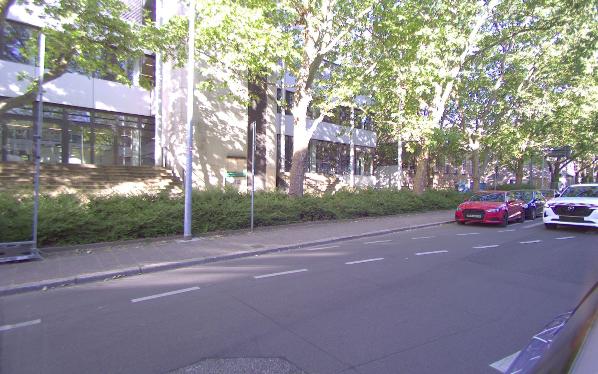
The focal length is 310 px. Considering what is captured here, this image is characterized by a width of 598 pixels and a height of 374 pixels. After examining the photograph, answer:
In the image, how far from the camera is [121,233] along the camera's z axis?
7.28 meters

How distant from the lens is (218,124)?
683 inches

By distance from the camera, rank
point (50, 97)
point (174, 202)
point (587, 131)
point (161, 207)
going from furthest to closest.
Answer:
point (587, 131) > point (50, 97) > point (174, 202) > point (161, 207)

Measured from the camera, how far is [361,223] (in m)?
11.6

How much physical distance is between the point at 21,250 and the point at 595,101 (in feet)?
133

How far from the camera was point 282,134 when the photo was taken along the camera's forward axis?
21.4 meters

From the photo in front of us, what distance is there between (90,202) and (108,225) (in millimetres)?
1173

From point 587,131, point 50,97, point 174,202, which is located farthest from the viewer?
point 587,131

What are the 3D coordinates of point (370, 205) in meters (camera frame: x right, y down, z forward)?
(3.32, 0.95, 13.60)

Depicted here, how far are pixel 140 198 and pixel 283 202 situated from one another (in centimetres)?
455

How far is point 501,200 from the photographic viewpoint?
1249 cm

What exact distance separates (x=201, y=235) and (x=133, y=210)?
71.9 inches

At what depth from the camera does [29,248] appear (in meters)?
5.83

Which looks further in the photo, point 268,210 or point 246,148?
point 246,148

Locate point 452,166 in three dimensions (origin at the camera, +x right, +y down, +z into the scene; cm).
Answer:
(2688, -284, 5287)

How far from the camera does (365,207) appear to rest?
13.2 m

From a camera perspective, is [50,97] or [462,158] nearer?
[50,97]

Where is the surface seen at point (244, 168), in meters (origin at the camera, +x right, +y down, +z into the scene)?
(-3.02, -0.88, 18.43)

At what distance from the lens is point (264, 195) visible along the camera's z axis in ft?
37.3

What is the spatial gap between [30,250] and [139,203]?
2.76 meters

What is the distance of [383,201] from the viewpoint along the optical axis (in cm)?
1439

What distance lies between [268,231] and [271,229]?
35cm

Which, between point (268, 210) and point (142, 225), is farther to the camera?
point (268, 210)
